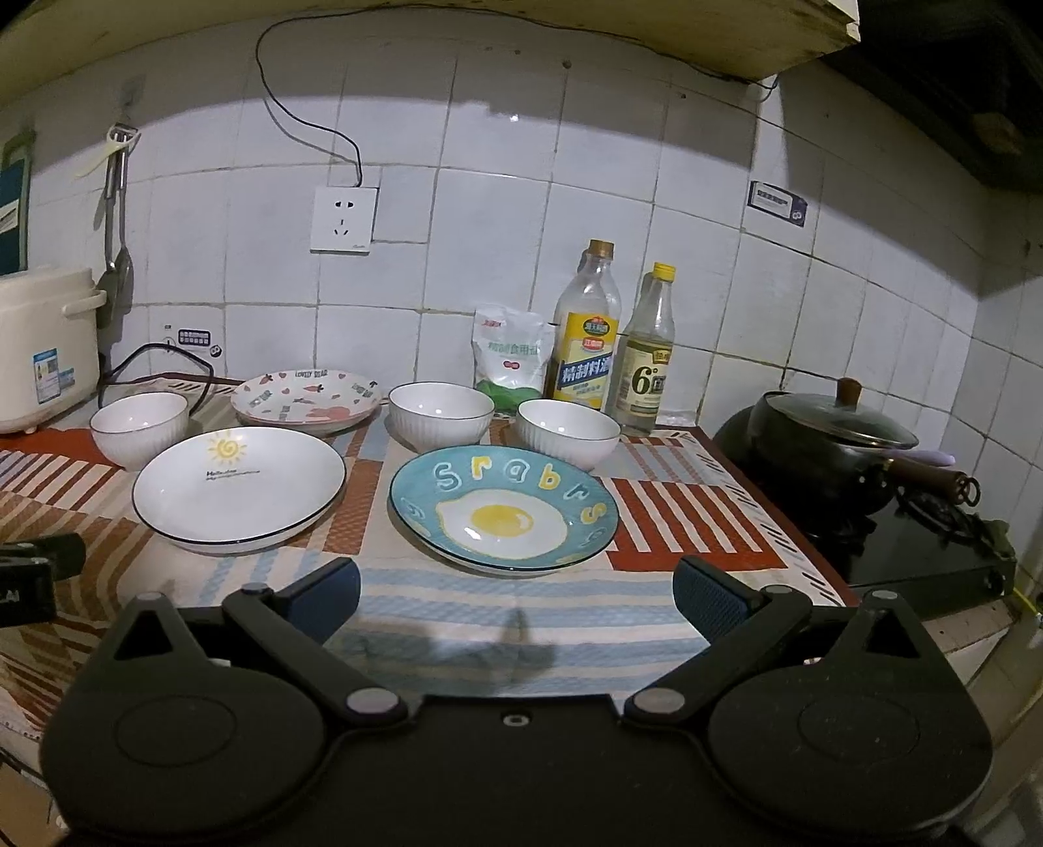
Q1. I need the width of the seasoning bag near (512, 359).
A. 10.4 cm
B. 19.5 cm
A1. A. 10.4 cm

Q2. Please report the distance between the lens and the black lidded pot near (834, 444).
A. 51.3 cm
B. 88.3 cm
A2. A. 51.3 cm

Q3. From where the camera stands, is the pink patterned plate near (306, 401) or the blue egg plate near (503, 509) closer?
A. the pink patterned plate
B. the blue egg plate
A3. B. the blue egg plate

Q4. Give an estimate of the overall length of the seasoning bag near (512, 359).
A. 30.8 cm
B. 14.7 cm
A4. B. 14.7 cm

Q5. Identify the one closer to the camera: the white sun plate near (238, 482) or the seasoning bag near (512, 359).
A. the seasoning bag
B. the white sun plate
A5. B. the white sun plate

